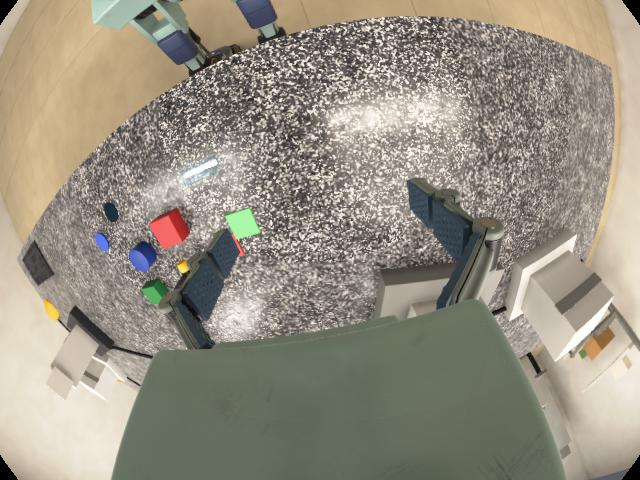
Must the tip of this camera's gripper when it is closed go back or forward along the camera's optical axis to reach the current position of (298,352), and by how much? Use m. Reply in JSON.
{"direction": "back", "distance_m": 0.125}

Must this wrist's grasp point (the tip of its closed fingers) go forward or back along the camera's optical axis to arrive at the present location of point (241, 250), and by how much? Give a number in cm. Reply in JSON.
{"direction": "forward", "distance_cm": 41.6}

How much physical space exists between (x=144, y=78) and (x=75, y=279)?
47.33 inches

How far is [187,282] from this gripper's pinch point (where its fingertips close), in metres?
0.100

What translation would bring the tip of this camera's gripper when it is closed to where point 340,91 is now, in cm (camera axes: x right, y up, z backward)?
(4.3, 28.4, -23.3)

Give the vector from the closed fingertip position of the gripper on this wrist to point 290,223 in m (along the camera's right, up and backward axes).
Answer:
(-0.069, 0.023, -0.387)

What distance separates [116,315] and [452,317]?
1.309 metres

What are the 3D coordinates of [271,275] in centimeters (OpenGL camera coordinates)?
(-13.7, -10.0, -64.0)

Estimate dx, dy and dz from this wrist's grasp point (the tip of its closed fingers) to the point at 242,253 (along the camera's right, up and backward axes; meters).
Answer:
(-0.203, -0.052, -0.421)

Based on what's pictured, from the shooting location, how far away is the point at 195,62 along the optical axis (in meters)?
0.514

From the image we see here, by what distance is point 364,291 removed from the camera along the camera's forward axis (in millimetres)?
679

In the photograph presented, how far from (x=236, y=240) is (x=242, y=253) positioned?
0.041 metres

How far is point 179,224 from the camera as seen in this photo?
520 mm

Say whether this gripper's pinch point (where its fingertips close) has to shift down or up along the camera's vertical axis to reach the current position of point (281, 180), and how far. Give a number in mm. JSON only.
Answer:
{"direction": "up", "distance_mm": 116}

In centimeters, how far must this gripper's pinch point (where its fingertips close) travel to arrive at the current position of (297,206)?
37.3

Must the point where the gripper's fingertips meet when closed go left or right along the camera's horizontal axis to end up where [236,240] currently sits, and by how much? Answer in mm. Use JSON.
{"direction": "left", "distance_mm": 212}

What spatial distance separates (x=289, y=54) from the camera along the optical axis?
358 millimetres

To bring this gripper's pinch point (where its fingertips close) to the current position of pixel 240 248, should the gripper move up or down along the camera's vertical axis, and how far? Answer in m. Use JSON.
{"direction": "down", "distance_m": 0.039}

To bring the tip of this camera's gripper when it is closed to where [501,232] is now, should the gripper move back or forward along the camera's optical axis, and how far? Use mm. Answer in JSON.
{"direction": "back", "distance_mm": 90}

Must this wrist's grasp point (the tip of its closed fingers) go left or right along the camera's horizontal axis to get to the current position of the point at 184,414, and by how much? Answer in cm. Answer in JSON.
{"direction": "left", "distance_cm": 2.8}
